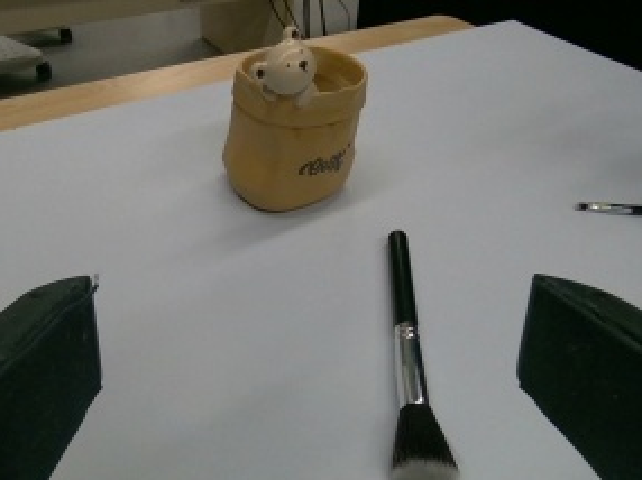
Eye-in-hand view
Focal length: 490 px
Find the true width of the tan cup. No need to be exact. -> Around 7 cm, I'd say.
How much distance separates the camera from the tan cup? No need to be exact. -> 27 cm.
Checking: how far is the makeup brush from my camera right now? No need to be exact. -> I'd say 23 cm.
